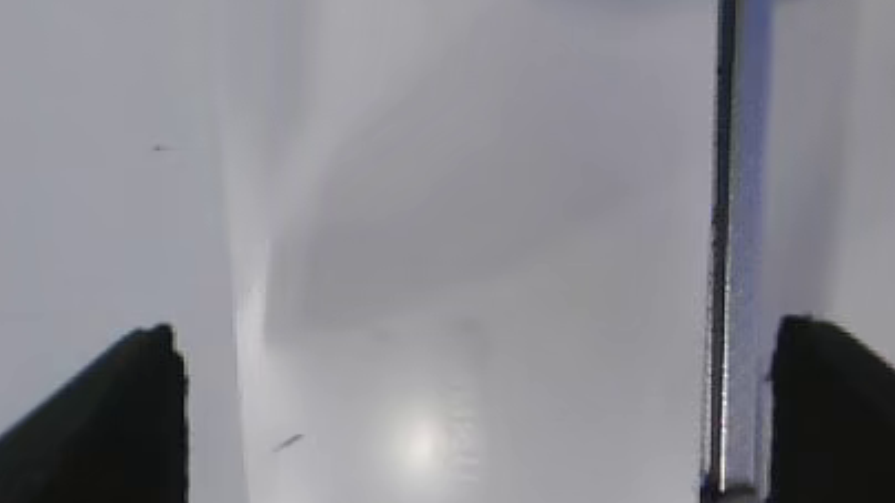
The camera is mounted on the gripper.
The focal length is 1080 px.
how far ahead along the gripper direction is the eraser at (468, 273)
Approx. 2.6cm
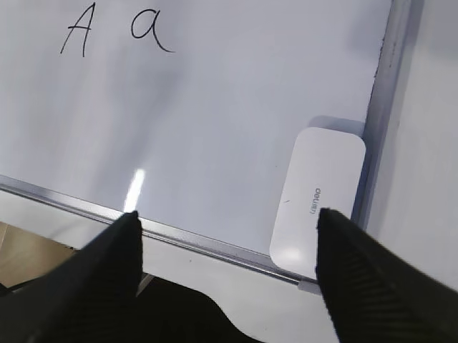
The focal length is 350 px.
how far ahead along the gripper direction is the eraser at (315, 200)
Approx. 16.7cm
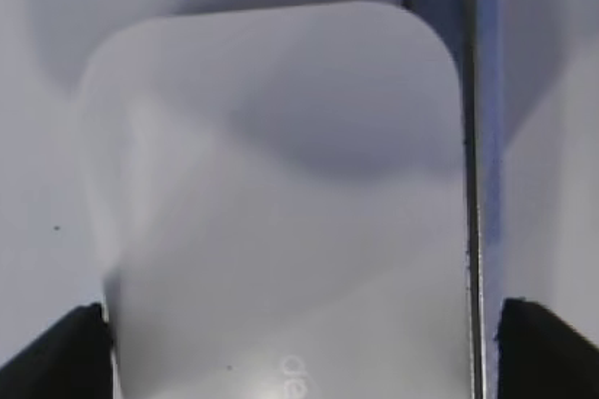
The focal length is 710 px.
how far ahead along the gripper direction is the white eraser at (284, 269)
Approx. 0.7cm
